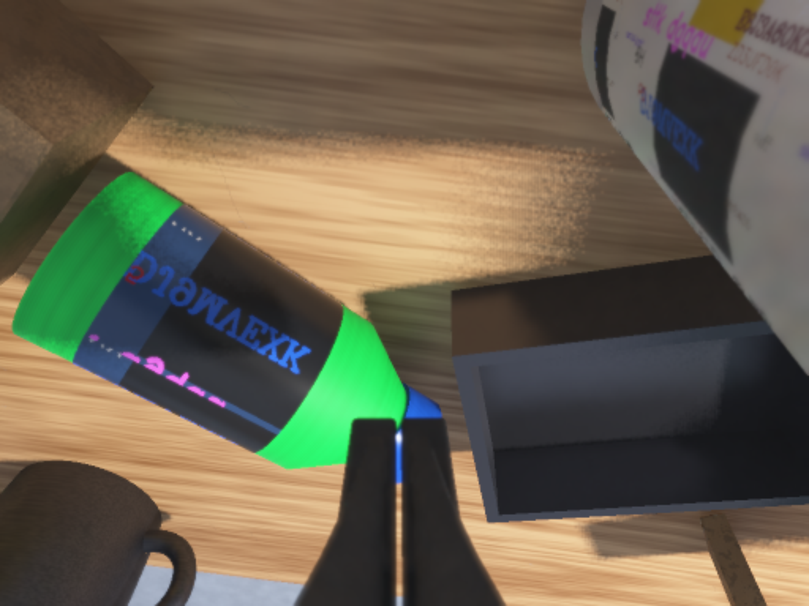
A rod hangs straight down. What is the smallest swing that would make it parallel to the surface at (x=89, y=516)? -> 2 degrees
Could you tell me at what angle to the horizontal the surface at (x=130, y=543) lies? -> 88 degrees
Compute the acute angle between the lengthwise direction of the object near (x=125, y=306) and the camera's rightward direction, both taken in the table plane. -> 38 degrees
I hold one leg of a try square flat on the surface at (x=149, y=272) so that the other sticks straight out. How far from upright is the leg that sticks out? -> 53 degrees
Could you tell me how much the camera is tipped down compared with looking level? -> 54 degrees
